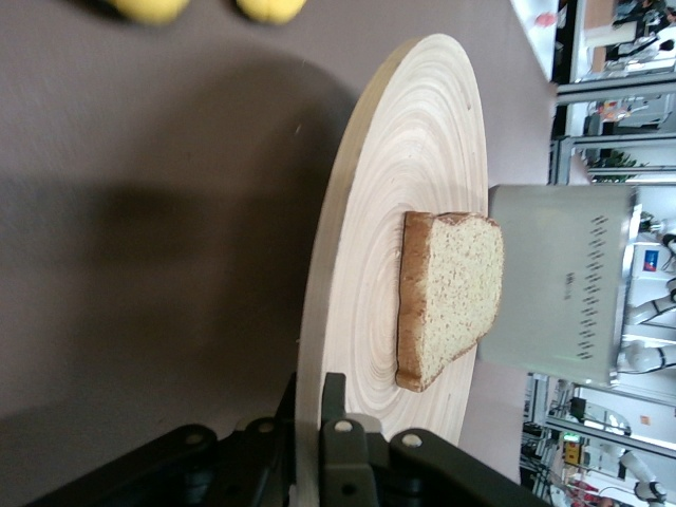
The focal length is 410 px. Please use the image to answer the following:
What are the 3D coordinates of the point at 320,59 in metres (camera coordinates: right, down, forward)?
(-0.012, -0.118, 0.241)

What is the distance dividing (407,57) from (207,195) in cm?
10.4

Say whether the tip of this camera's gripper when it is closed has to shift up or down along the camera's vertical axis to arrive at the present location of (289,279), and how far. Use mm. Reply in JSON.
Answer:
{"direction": "up", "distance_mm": 50}

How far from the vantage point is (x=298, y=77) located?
0.740 feet

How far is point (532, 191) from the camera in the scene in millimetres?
491

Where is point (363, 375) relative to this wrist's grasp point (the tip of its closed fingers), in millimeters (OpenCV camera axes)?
(22, 1, 56)

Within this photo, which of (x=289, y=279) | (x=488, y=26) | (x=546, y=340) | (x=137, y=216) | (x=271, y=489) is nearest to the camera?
(x=271, y=489)

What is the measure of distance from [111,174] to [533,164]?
920 mm

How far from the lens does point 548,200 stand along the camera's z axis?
47.3cm

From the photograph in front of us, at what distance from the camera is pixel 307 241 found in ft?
0.80

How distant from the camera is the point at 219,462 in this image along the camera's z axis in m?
0.11

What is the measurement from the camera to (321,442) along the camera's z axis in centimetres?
11.3

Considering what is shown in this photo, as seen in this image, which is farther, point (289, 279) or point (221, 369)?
point (289, 279)

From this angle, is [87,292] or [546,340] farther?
[546,340]

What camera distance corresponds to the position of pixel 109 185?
0.15 m

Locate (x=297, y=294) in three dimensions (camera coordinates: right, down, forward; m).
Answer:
(-0.026, 0.021, 0.241)

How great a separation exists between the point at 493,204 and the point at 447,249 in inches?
11.03

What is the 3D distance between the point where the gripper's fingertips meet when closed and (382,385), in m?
0.09

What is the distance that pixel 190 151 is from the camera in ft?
0.57

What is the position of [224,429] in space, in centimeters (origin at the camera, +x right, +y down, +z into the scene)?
(-5.8, 8.5, 20.1)

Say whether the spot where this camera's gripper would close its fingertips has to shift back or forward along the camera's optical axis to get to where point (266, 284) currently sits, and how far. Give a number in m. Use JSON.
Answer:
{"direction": "forward", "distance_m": 0.054}

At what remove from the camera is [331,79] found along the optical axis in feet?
0.82

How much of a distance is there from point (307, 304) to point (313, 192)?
0.13 m

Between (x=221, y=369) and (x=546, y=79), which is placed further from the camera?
(x=546, y=79)

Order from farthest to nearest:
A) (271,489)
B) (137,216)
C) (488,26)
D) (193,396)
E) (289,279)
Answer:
(488,26) → (289,279) → (193,396) → (137,216) → (271,489)

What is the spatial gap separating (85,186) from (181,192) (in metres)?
0.04

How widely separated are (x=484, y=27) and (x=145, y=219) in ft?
1.68
